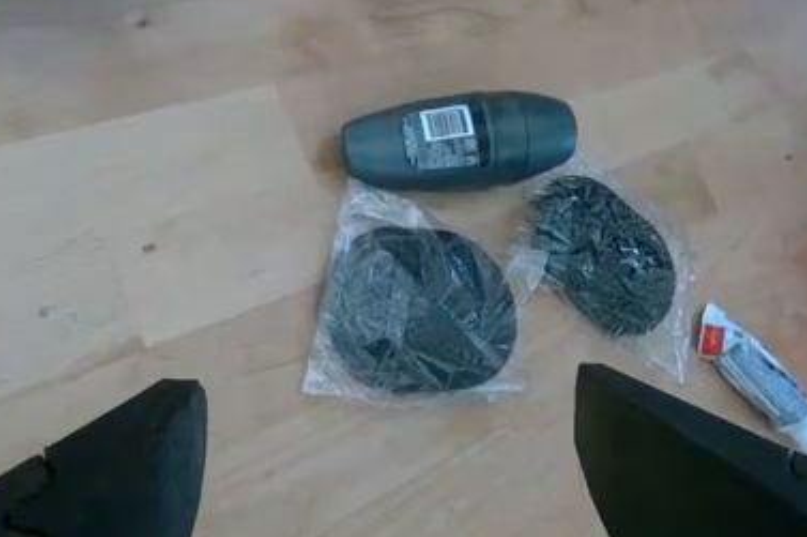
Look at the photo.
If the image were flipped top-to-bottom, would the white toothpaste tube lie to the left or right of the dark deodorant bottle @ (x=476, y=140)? right
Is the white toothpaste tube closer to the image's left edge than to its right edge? no
